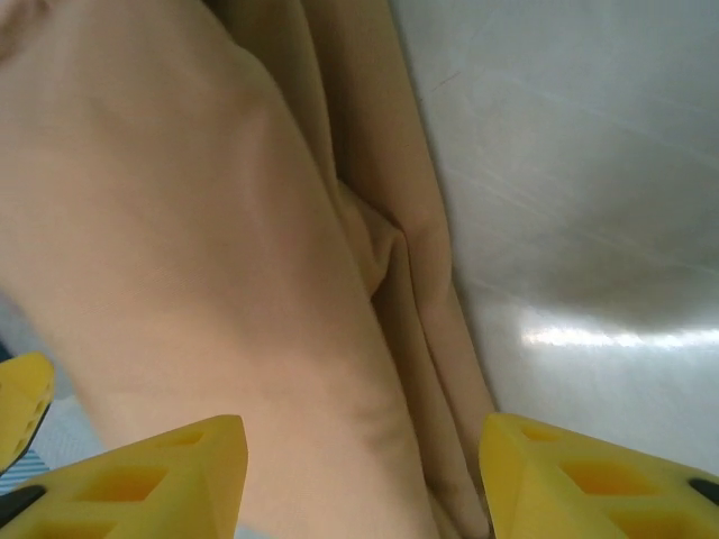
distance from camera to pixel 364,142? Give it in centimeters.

approximately 10 centimeters

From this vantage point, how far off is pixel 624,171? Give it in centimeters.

approximately 8 centimeters

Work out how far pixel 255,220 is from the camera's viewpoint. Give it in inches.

approximately 4 inches

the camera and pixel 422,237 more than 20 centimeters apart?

no

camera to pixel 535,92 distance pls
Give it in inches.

approximately 3 inches

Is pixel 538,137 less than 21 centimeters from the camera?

yes

